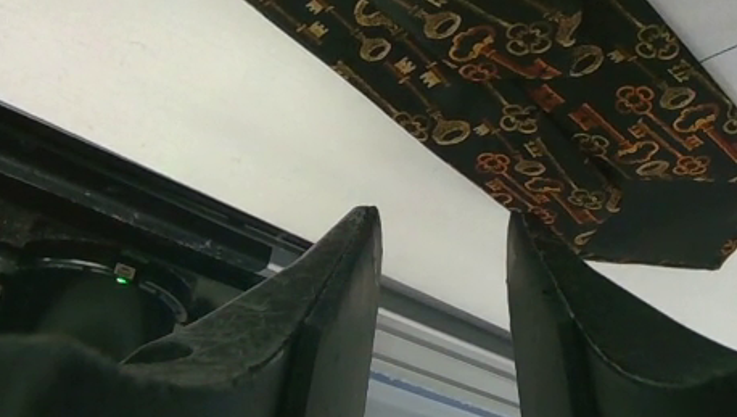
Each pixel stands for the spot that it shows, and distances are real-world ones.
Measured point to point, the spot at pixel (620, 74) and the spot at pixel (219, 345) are 12cm apart.
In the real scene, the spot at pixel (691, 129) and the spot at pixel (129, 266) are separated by 20cm, point to point.
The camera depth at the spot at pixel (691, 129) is 18cm.
